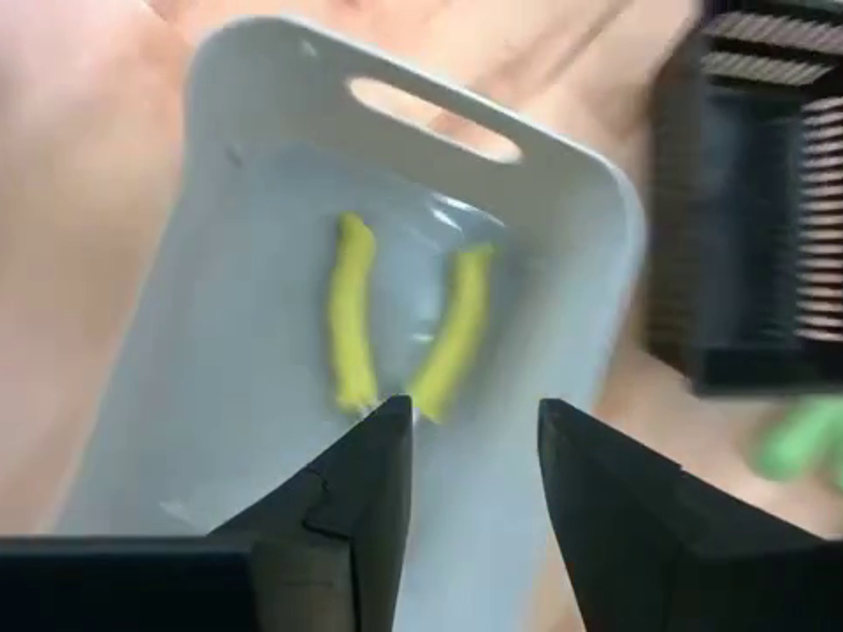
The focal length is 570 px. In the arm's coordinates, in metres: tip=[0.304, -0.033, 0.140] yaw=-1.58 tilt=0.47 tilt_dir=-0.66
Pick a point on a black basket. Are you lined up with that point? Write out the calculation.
Black basket: at (792, 78)
Where the gripper would land: (362, 375)
Error right in the picture ≈ 0.196 m
Error up in the picture ≈ 0.135 m
Picture right, in the arm's axes = (cos(yaw), sin(yaw)) = (cos(-1.58), sin(-1.58)) = (-0.009, -1.000)
Picture up, in the arm's axes = (-sin(yaw), cos(yaw)) = (1.000, -0.009)
Move = error right * picture right + error up * picture up = 0.196 * (-0.009, -1.000) + 0.135 * (1.000, -0.009) = (0.133, -0.197) m
New position = tip + move = (0.304, -0.033) + (0.133, -0.197) = (0.437, -0.230) m
Length of the move = sqrt(0.133^2 + (-0.197)^2) = 0.238 m
Lined up (within 0.02 m)? 0.238 >= 0.02, so no
